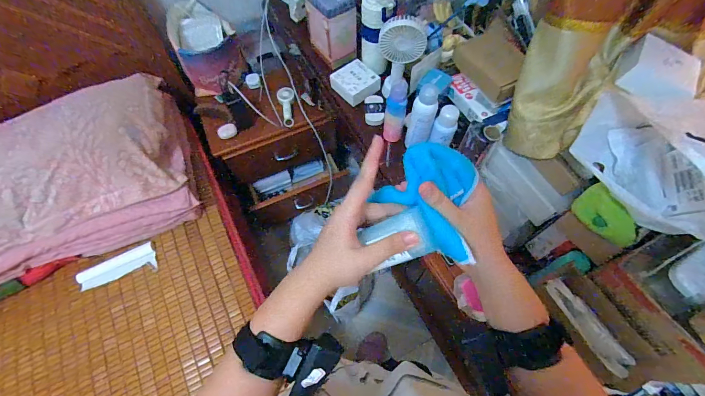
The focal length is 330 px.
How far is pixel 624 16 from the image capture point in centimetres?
55.0

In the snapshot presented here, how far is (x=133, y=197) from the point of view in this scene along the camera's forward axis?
0.868m

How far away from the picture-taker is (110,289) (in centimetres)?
89.0

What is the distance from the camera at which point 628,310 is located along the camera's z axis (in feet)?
1.818

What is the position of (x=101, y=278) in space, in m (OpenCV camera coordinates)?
(-0.685, 0.220, 0.896)

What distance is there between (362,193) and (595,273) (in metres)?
0.534

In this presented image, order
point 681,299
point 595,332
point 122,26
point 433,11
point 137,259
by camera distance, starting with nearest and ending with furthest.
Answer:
1. point 681,299
2. point 595,332
3. point 433,11
4. point 137,259
5. point 122,26

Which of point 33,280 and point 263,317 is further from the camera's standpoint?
point 33,280

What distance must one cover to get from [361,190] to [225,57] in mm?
1064

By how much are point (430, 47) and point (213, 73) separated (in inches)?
30.59

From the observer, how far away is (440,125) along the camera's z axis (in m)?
0.696

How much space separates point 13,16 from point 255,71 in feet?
2.141

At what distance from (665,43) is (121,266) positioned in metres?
1.302

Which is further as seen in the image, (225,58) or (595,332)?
(225,58)

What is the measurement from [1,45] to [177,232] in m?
0.730

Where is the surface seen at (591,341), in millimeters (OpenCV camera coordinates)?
(429, 258, 590)

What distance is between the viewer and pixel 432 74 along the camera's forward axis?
0.744m

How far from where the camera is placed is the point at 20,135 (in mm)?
851

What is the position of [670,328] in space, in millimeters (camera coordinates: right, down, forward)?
(487, 201, 503)

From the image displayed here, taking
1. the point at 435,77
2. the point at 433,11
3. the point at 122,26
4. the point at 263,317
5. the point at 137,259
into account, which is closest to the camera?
the point at 263,317

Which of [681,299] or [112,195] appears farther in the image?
[112,195]

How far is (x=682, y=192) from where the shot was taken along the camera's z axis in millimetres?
497

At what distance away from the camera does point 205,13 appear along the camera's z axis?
1085mm
